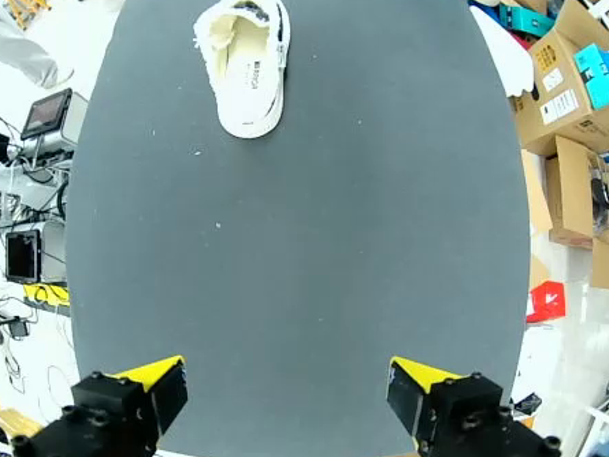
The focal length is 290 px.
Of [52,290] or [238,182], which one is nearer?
[238,182]

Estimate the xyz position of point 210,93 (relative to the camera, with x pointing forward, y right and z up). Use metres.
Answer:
(0.341, -0.122, 0.183)

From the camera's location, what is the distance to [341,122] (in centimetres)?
34.3

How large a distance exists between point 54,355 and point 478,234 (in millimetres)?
1815

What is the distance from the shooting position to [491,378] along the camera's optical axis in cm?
32.3

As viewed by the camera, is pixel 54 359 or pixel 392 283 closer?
pixel 392 283

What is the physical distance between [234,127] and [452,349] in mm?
396

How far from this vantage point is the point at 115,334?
0.302 metres

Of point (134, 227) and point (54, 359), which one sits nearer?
point (134, 227)

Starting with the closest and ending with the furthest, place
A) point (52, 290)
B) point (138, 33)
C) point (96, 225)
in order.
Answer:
point (96, 225) < point (138, 33) < point (52, 290)

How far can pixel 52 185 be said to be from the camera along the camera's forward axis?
0.873m

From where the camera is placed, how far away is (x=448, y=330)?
32.6 cm

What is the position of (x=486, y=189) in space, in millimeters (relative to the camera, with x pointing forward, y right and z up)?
(348, 259, 60)

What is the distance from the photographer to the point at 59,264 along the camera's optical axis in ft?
2.564

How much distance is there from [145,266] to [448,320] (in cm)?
39.1

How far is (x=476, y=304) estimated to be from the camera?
1.086 feet

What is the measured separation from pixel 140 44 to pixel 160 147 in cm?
22.1

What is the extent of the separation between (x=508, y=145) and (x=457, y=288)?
0.246m

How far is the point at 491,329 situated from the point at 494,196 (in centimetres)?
18.8

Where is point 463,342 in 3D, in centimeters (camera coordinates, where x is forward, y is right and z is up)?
(32.5, 21.9, -14.9)

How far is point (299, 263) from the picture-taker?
12.77 inches

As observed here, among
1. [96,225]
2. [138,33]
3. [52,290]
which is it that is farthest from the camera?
[52,290]

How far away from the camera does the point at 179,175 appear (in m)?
0.327
